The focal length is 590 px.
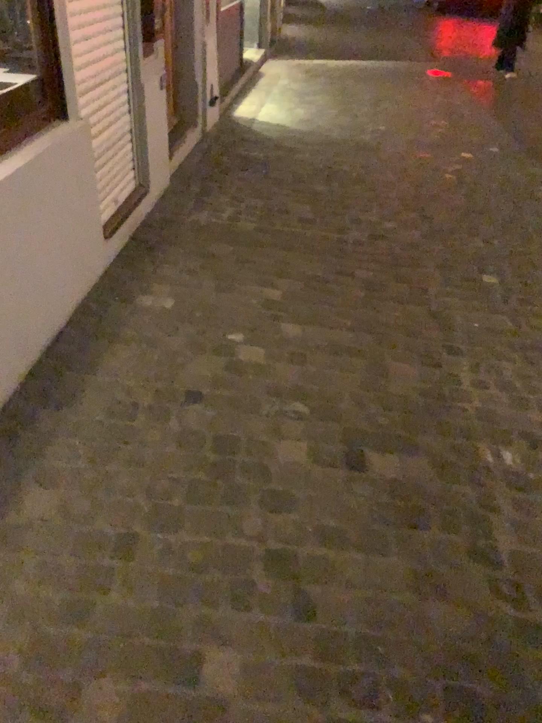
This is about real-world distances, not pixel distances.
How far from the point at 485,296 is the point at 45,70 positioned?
2.17 meters

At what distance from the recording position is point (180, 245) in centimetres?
307

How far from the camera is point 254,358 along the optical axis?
2.28 m

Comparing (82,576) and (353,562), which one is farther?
(353,562)

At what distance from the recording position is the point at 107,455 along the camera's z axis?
5.80 ft

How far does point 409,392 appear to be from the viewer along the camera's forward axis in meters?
2.19

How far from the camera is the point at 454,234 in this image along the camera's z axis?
3602 mm

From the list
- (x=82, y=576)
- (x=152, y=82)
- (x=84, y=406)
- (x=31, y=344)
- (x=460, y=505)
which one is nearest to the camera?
(x=82, y=576)

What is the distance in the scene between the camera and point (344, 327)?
255 centimetres

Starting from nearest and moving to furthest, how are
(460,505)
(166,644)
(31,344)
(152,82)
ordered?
1. (166,644)
2. (460,505)
3. (31,344)
4. (152,82)

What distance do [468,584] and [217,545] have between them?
652mm

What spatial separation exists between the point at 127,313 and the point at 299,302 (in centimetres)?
77

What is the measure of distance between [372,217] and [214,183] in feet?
3.51

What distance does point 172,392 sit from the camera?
205 cm

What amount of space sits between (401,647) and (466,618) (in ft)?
0.64

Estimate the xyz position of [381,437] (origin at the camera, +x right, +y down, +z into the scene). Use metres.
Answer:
(0.37, 0.28, 1.96)

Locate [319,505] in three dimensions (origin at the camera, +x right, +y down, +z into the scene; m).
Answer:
(0.14, 0.43, 1.69)

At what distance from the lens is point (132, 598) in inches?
54.7

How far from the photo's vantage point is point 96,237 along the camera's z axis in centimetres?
261

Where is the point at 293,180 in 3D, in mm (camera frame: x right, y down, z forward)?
(165, -1202, 4129)

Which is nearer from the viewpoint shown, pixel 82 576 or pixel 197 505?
pixel 82 576

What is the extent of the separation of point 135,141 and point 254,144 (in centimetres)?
186

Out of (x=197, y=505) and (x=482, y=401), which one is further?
(x=482, y=401)
